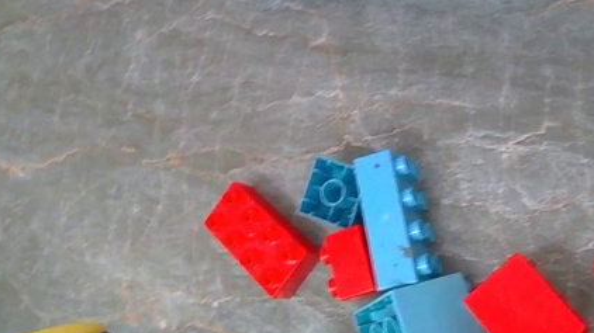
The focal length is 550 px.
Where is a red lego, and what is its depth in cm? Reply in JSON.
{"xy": [259, 238], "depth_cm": 29.4}
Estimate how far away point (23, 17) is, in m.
0.466
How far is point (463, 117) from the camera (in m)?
0.285
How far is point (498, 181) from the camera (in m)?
0.270
